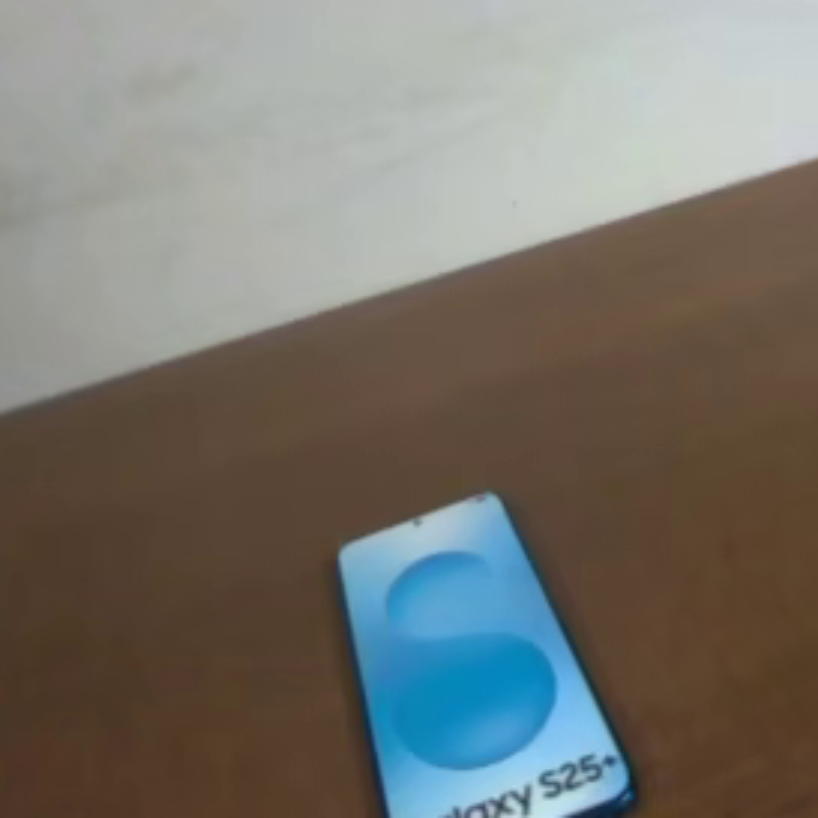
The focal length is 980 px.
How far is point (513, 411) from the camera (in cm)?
48.3
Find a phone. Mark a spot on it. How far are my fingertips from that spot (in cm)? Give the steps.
Where the fingertips would meet: at (429, 678), depth ≈ 9.5 cm
Phone: at (492, 741), depth ≈ 30.6 cm
Forward = object depth - fingertip depth = 30.6 - 9.5 = 21.1 cm
Right of the fingertips ≈ 1.8 cm
Down from the fingertips ≈ 9.5 cm
Straight-line distance = √(forward² + right² + down²) = √(21.1² + 1.8² + 9.5²) = 23.2 cm
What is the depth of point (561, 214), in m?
0.64
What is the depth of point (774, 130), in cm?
64.2
